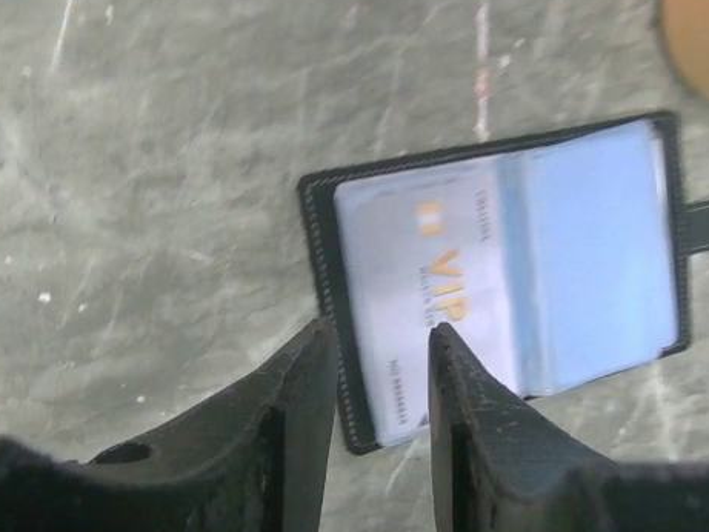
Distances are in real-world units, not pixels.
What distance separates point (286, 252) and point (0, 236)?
0.087 meters

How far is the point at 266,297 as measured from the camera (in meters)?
0.232

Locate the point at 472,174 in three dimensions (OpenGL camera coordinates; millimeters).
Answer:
(43, 33, -234)

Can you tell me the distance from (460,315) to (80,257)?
0.129 metres

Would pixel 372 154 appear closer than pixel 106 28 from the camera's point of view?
No

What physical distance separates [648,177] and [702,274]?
6.0 centimetres

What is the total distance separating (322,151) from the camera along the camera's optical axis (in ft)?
0.749

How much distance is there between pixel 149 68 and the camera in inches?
8.28

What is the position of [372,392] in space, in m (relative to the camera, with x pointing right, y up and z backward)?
(0.007, -0.045, -0.238)

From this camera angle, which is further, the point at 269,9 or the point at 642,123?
the point at 642,123

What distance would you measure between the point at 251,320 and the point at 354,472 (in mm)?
72

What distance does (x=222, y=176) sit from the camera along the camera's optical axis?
22.2 cm

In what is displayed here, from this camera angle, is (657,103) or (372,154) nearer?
(372,154)

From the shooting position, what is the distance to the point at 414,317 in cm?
23.6

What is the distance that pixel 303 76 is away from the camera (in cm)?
22.2

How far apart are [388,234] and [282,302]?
0.143ft

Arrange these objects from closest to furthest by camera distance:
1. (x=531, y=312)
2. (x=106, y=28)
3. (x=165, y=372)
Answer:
(x=106, y=28) → (x=165, y=372) → (x=531, y=312)

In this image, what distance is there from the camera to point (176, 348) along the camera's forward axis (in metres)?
0.228

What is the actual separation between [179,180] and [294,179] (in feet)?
0.122

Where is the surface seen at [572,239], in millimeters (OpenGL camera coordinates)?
(83, 10, -247)

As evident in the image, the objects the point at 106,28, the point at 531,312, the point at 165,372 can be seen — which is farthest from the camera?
the point at 531,312

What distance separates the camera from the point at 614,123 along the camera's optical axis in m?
0.250

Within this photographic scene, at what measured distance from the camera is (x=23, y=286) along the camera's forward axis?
0.698 ft
